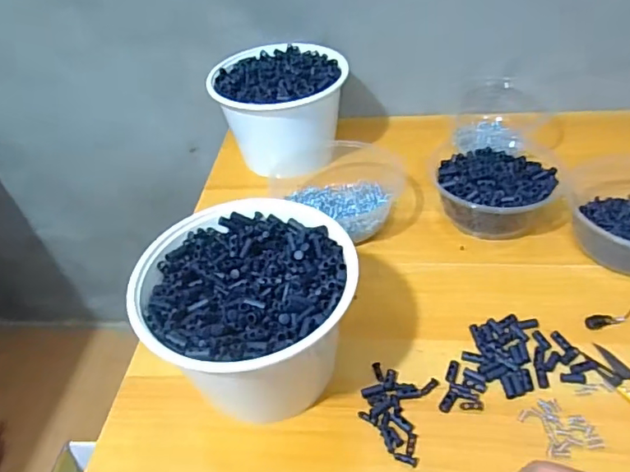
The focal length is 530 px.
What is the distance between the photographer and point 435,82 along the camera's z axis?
73.2cm

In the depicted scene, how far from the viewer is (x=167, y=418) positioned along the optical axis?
1.385ft

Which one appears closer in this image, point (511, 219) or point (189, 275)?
point (189, 275)

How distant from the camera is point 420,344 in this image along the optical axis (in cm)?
46.9

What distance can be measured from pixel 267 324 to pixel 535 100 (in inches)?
21.68

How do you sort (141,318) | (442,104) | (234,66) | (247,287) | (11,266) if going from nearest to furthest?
(141,318) → (247,287) → (234,66) → (442,104) → (11,266)

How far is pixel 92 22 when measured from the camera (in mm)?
735

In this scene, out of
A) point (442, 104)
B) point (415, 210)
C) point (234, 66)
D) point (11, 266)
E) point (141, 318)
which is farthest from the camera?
point (11, 266)

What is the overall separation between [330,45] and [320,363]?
0.45 metres

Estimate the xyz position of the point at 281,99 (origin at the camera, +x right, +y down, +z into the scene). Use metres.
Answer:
(-0.038, -0.157, 0.614)

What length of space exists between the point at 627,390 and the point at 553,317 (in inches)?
3.19

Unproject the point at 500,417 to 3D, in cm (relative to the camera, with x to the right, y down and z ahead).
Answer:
(14.4, 14.1, 41.5)

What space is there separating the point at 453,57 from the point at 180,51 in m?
0.38

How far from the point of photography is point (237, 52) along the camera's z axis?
0.71 m

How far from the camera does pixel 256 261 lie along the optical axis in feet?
1.45

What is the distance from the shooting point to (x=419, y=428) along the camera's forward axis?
41.4 cm

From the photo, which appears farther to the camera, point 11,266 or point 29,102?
point 11,266

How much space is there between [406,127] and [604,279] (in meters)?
0.33

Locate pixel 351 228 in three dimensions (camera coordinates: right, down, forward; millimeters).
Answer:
(39, -8, 568)

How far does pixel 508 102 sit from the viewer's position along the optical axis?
741 millimetres

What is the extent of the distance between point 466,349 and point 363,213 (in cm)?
18.9

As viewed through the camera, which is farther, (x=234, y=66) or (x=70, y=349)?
(x=70, y=349)

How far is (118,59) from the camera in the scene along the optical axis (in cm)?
77.1
